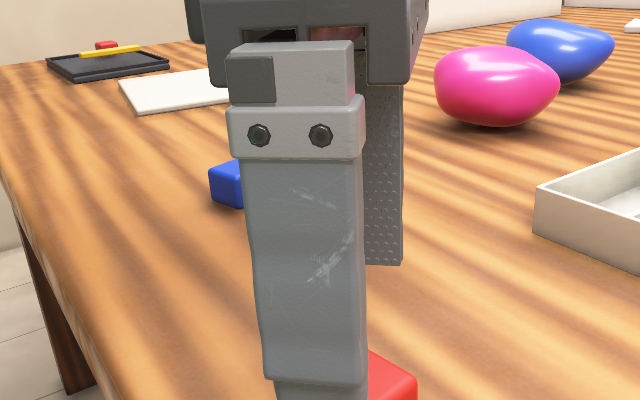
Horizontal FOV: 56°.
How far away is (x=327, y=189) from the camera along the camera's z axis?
0.414 ft

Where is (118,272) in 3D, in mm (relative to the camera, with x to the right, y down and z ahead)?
(-125, 45, 372)

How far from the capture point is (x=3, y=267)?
1982 mm

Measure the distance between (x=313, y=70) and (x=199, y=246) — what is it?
297 mm

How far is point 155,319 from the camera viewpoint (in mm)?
321

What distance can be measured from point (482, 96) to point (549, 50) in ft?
0.681

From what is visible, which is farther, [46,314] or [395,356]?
[46,314]

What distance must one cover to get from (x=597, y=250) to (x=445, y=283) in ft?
0.308

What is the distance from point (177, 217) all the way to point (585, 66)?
1.702 feet

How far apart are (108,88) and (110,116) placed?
184 mm

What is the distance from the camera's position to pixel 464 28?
1.255 m

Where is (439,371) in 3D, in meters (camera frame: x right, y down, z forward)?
(0.054, 0.077, 0.270)

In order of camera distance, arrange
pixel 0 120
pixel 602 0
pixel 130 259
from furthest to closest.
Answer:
pixel 602 0
pixel 0 120
pixel 130 259

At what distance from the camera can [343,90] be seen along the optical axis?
118mm

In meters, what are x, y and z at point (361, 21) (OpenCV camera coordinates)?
(0.009, -0.038, 0.126)

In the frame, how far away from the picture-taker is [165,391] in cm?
26.8

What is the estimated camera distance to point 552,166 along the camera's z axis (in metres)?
0.496

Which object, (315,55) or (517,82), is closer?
(315,55)

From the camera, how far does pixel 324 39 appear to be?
145mm

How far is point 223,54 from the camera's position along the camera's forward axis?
0.444 feet

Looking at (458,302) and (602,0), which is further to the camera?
(602,0)

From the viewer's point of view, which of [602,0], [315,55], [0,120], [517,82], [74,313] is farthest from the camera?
[602,0]

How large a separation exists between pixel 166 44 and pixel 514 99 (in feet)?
3.125
